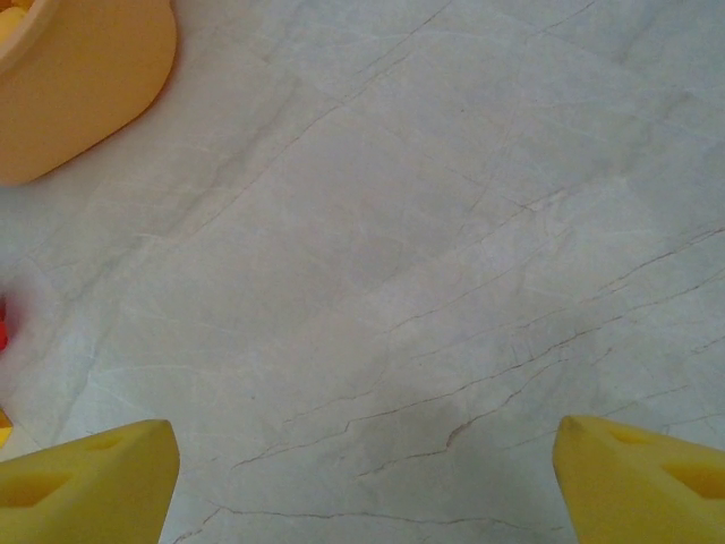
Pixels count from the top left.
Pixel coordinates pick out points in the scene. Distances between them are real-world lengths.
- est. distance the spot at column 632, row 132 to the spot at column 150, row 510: 16.2 cm
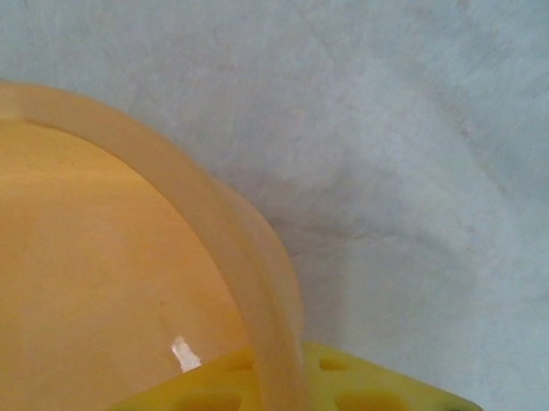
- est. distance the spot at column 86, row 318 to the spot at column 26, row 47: 10.2 cm
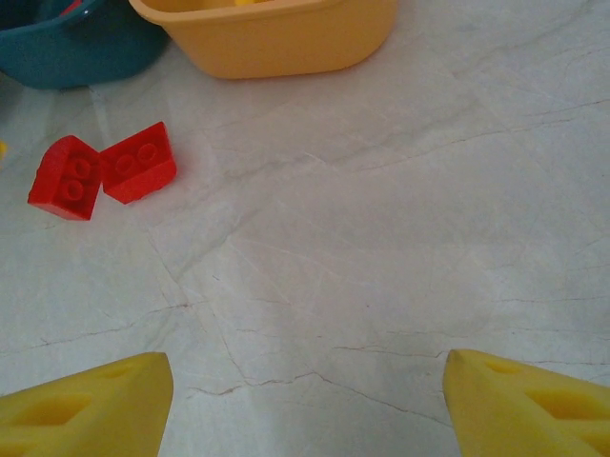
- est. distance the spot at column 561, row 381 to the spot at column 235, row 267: 16.7 cm
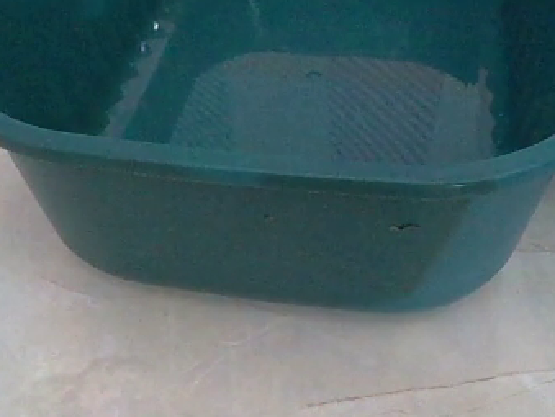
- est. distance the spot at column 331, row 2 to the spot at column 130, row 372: 19.4 cm
